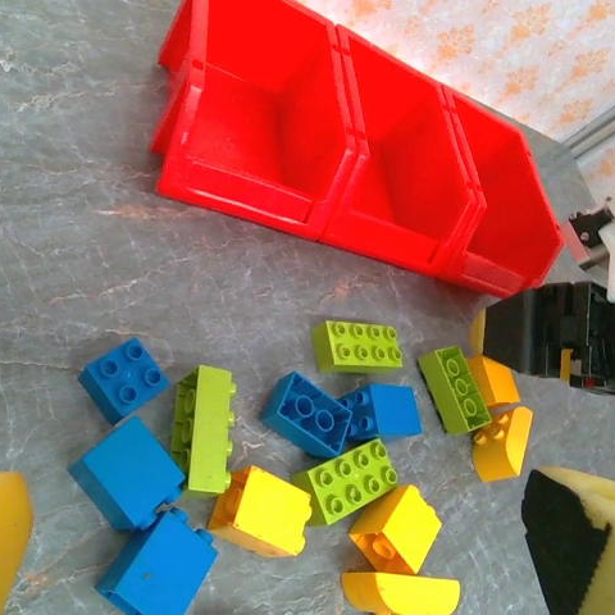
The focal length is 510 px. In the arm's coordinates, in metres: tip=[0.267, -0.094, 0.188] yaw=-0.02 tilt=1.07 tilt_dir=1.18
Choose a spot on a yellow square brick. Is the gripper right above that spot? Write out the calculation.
Yellow square brick: pixel (263, 513)
Spot straight below the gripper: (62, 551)
Offset right in the image ≈ 0.086 m
Offset up in the image ≈ 0.019 m
Image right, in the arm's axes = (cos(yaw), sin(yaw)) = (cos(-0.02), sin(-0.02)) = (1.000, -0.020)
Image up, in the arm's axes = (-sin(yaw), cos(yaw)) = (0.020, 1.000)
Move = offset right · image right + offset up · image up = 0.086 · (1.000, -0.020) + 0.019 · (0.020, 1.000) = (0.086, 0.017) m
Target = tip + move = (0.267, -0.094) + (0.086, 0.017) = (0.353, -0.077) m
Length of the move = √(0.086² + 0.017²) = 0.088 m
Lined up (within 0.02 m)? 0.088 ≥ 0.02, so no
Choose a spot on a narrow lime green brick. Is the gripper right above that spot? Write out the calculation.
Narrow lime green brick: pixel (347, 346)
Spot straight below the gripper: (62, 551)
Offset right in the image ≈ 0.154 m
Offset up in the image ≈ 0.128 m
Image right, in the arm's axes = (cos(yaw), sin(yaw)) = (cos(-0.02), sin(-0.02)) = (1.000, -0.020)
Image up, in the arm's axes = (-sin(yaw), cos(yaw)) = (0.020, 1.000)
Move = offset right · image right + offset up · image up = 0.154 · (1.000, -0.020) + 0.128 · (0.020, 1.000) = (0.157, 0.125) m
Target = tip + move = (0.267, -0.094) + (0.157, 0.125) = (0.424, 0.031) m
Length of the move = √(0.157² + 0.125²) = 0.201 m
Lined up (within 0.02 m)? 0.201 ≥ 0.02, so no
